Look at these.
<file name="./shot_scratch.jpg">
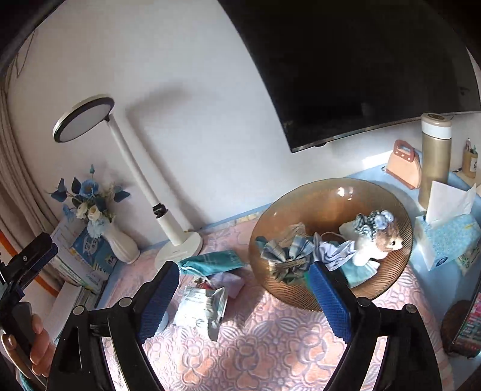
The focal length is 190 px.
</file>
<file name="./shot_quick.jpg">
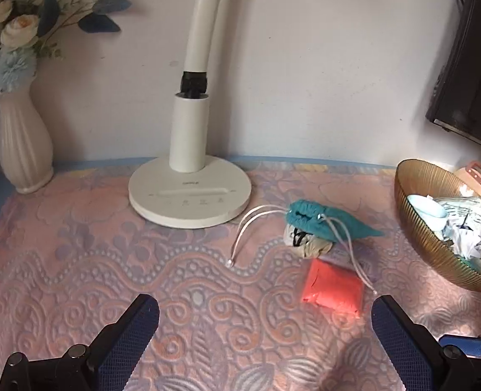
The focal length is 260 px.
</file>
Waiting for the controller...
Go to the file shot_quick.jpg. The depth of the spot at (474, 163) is 17.9 inches.
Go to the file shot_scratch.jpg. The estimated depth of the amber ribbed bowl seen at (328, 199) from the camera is 14.2 inches.
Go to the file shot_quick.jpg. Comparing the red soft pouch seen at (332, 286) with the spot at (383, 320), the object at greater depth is the red soft pouch seen at (332, 286).
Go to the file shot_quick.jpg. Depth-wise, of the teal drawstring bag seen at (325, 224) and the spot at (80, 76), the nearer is the teal drawstring bag seen at (325, 224).
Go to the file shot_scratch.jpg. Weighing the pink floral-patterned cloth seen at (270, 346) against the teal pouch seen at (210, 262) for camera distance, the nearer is the pink floral-patterned cloth.
